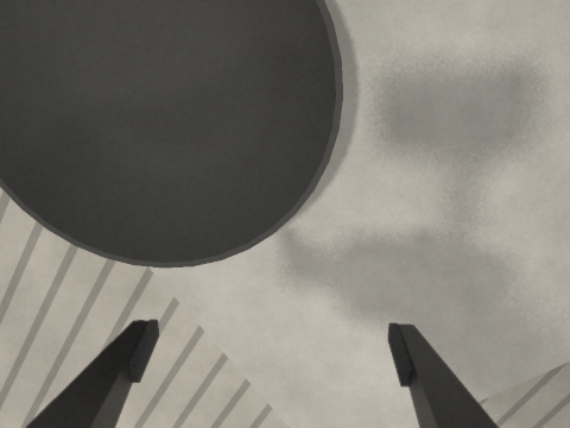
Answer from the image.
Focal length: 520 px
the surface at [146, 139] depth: 267 mm.
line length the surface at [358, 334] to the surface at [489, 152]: 130 mm.
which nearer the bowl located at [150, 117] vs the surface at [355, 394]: The bowl located at [150, 117].
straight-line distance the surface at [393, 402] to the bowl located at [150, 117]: 230 mm.
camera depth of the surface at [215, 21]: 242 mm.
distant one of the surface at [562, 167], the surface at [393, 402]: The surface at [393, 402].
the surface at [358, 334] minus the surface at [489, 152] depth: 50 mm.
